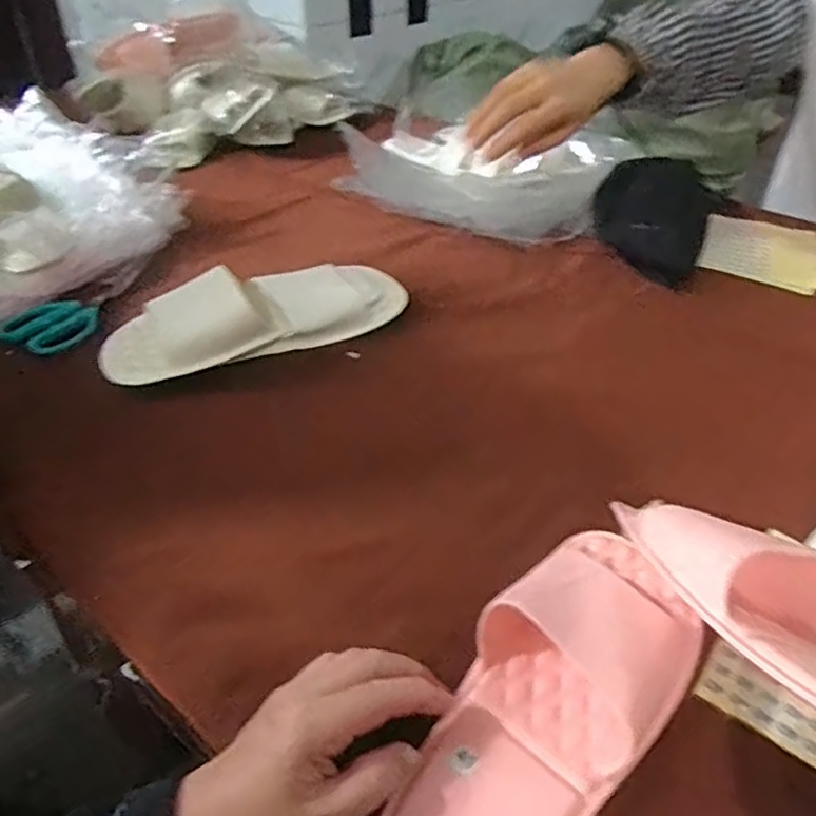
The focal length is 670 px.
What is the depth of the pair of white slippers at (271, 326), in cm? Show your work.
Endpoints: (97, 361), (407, 291)
Physical span ≈ 31.7 cm
Span in pixels = sqrt((407 - 97)^2 + (361 - 291)^2) = 318 px
Distance from the camera = focal length * physical span / span in pixels = 670 * 31.7 / 318 = 66.8 cm
